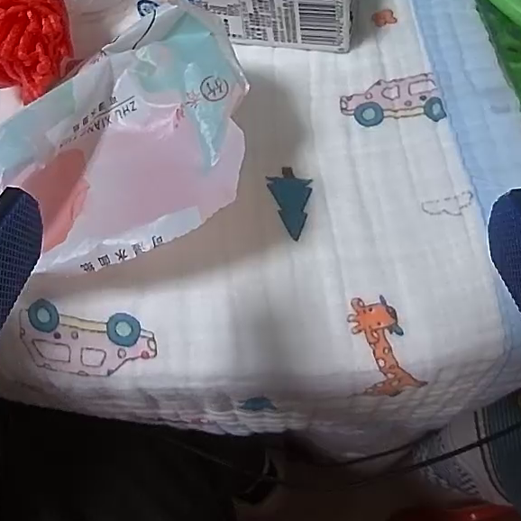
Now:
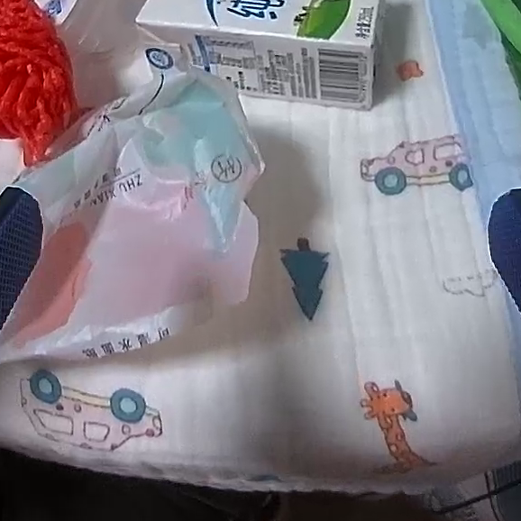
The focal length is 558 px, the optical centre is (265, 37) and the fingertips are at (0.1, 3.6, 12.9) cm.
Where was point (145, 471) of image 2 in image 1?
[141, 405]
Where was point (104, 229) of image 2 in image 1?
[100, 153]
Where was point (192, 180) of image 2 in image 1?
[183, 101]
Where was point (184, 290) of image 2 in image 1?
[176, 201]
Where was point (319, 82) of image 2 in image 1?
[299, 25]
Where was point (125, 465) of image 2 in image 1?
[122, 396]
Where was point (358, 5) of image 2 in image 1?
out of view
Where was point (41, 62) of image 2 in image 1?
[40, 9]
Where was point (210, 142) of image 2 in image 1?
[199, 66]
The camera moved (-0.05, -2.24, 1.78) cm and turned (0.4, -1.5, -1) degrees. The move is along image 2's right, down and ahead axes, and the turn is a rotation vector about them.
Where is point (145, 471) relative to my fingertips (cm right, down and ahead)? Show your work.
Match in image 1: (141, 405)
Lens distortion: too large to triangulate
Depth by eye ≈ 14.9 cm
Right of the camera ≈ -4.2 cm
Down from the camera ≈ 15.4 cm
Offset = (right, down, depth) - fingertips = (-4.2, 15.4, 14.9) - (0.1, 3.6, 12.9) = (-4.3, 11.8, 2.0) cm
Between the fingers? no
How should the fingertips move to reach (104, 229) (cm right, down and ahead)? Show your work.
Match in image 1: (100, 153)
Lens distortion: too large to triangulate
Depth by eye ≈ 17.0 cm
Right of the camera ≈ -5.3 cm
Down from the camera ≈ 6.3 cm
Offset = (right, down, depth) - fingertips = (-5.3, 6.3, 17.0) - (0.1, 3.6, 12.9) = (-5.4, 2.7, 4.1) cm
Between the fingers? no
